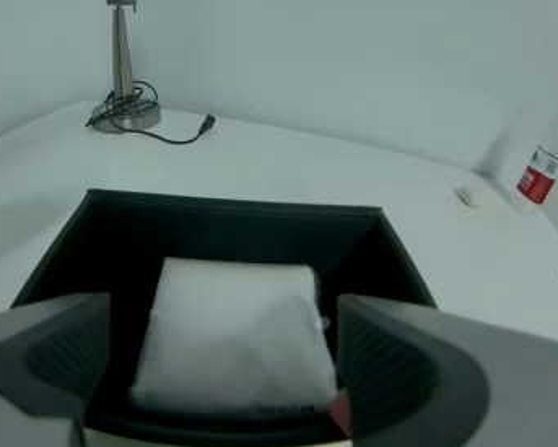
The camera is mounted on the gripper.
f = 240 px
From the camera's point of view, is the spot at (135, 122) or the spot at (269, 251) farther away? The spot at (135, 122) lies farther out.
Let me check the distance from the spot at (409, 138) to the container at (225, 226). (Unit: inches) ~19.3 in
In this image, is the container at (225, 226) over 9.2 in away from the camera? No
